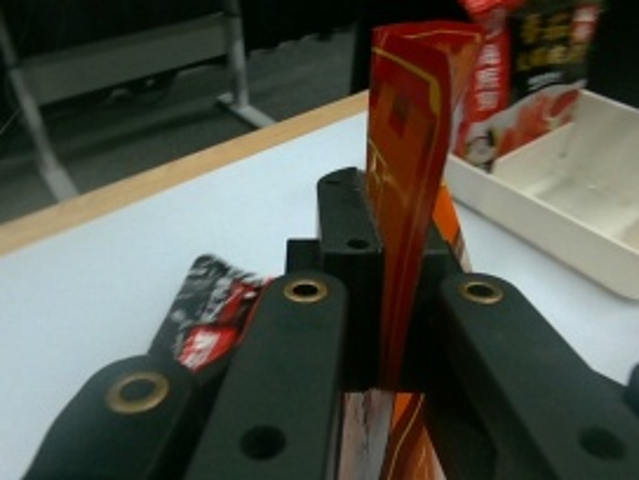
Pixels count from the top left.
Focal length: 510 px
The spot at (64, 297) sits 40.4 cm from the camera.
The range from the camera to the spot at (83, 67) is 169.4 cm.
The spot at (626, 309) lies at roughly 39.3 cm from the camera.
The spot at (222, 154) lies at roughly 60.6 cm from the camera.
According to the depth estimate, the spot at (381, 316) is 8.8 cm from the camera.
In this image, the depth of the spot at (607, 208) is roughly 49.0 cm.
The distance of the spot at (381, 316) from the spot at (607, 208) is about 48.7 cm.
